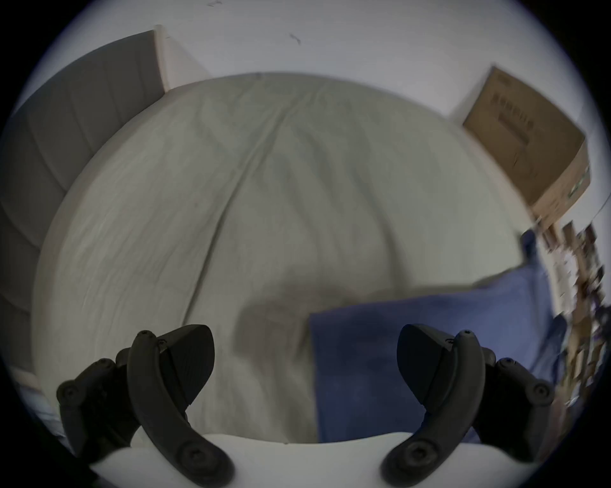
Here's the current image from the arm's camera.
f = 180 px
What depth would a depth sensor at the camera report for the surface at column 258, row 142? Maybe 18.2 cm.
does the surface at column 423, row 318 sit closer to the lens than the surface at column 272, row 96 does
Answer yes or no. yes
Need depth of the surface at column 384, row 285 from the camera. 11.2 cm or so.
Checking: how far is the surface at column 423, row 318 from the surface at column 373, row 258? Approximately 5.7 cm.
Which is at a greater distance from the camera, the surface at column 287, row 386 or the surface at column 150, row 195? The surface at column 150, row 195 is deeper.
Is the gap between the camera and the surface at column 373, row 258 smaller than 26 cm? Answer yes or no. yes
In the actual world, the surface at column 384, row 285 is how far from the surface at column 150, row 195? About 23.1 cm apart.
